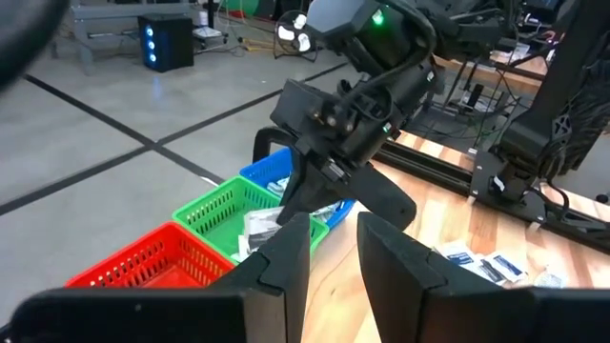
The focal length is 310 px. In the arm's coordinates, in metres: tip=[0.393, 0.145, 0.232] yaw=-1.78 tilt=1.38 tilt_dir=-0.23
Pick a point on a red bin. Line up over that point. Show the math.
Red bin: pixel (143, 262)
Spot straight below the gripper: below the image
Gap right in the image ≈ -0.163 m
Gap up in the image ≈ 0.145 m
Image right, in the arm's axes = (cos(yaw), sin(yaw)) = (cos(-1.78), sin(-1.78)) = (-0.208, -0.978)
Image up, in the arm's axes = (-sin(yaw), cos(yaw)) = (0.978, -0.208)
Move = gap right × image right + gap up × image up = -0.163 × (-0.208, -0.978) + 0.145 × (0.978, -0.208) = (0.176, 0.129) m
New position = tip + move = (0.393, 0.145) + (0.176, 0.129) = (0.569, 0.274) m
Distance to move = √(0.176² + 0.129²) = 0.218 m
Lined up to begin with (within 0.02 m)? 0.218 ≥ 0.02, so no
